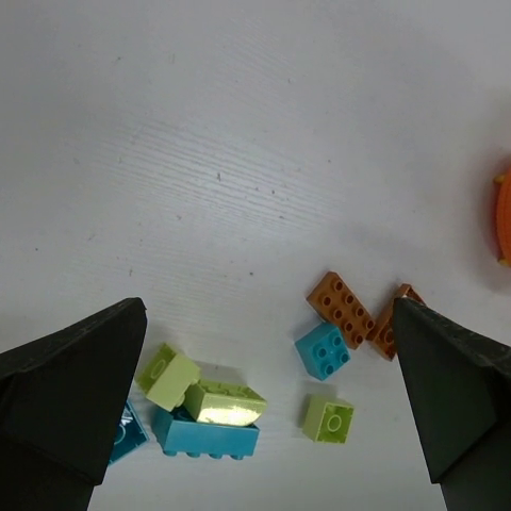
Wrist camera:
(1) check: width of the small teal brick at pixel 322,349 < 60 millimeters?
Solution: yes
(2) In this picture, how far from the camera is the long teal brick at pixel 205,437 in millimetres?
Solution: The distance from the camera to the long teal brick at pixel 205,437 comes out to 263 millimeters.
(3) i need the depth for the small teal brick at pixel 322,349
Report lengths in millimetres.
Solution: The small teal brick at pixel 322,349 sits 318 millimeters from the camera.
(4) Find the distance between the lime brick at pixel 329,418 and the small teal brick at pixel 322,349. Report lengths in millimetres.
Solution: The real-world distance between the lime brick at pixel 329,418 and the small teal brick at pixel 322,349 is approximately 56 millimeters.
